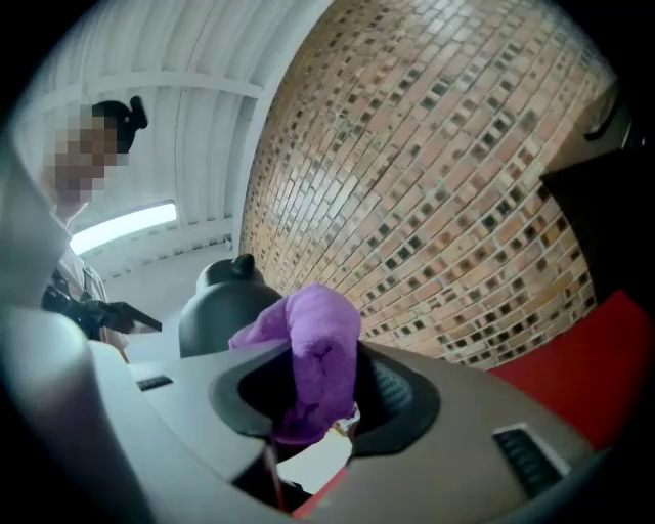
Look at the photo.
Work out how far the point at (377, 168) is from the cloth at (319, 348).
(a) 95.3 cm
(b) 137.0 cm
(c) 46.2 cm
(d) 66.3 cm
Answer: d
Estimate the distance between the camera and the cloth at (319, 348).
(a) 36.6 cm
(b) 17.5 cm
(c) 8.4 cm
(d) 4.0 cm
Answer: c
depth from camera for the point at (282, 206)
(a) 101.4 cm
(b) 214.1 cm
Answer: a
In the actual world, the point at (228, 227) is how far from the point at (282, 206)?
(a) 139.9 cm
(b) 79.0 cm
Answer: a
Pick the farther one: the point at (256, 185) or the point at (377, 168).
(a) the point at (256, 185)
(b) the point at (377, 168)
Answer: a
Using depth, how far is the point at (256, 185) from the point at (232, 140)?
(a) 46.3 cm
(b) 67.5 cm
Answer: b
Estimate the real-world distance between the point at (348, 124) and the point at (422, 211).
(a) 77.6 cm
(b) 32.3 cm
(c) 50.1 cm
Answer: c
